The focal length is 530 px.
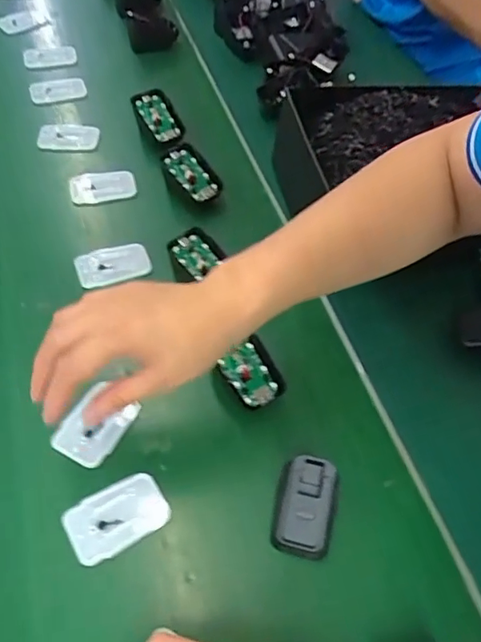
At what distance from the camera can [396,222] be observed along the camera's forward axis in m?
0.365

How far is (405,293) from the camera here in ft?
1.702

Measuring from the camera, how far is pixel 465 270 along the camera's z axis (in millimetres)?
513

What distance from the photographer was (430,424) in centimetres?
50.0

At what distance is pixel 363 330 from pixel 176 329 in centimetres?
26.6

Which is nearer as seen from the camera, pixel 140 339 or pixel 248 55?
pixel 140 339

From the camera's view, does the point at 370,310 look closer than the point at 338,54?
Yes

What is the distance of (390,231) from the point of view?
0.366 metres

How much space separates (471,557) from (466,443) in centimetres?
10.0

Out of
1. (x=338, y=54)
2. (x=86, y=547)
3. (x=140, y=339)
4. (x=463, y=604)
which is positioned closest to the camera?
(x=140, y=339)

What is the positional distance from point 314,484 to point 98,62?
2.159 feet

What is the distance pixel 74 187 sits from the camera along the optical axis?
580 mm

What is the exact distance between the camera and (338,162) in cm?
49.6

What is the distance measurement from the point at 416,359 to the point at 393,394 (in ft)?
0.137

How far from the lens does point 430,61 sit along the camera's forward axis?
908 mm

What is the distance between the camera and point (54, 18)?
835mm

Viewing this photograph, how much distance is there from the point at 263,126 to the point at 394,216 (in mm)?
381

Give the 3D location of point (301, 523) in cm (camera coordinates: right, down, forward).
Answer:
(4.2, 14.0, 35.6)

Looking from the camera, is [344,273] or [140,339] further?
[344,273]

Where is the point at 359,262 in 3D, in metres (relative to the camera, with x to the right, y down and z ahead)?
(0.081, -0.039, 0.368)

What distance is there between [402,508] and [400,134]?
1.181ft

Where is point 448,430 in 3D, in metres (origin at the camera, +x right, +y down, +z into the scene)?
(0.195, 0.104, 0.495)

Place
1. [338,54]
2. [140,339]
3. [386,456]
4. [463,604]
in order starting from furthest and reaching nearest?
[338,54]
[386,456]
[463,604]
[140,339]
